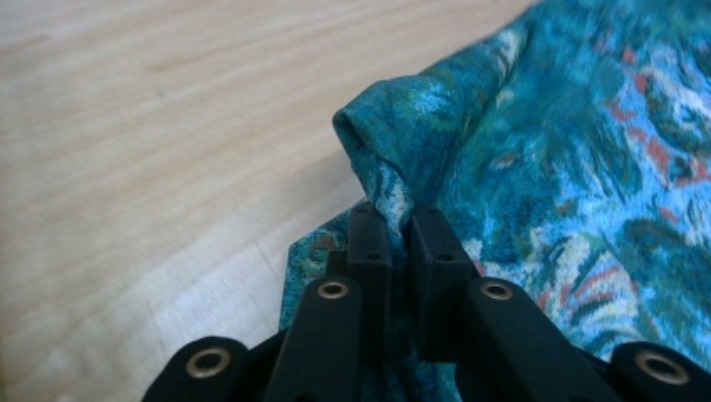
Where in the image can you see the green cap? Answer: No green cap in view
Any cloth in view? Reply YES or NO. Answer: YES
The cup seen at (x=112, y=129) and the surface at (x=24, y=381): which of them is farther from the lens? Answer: Can't see any cup
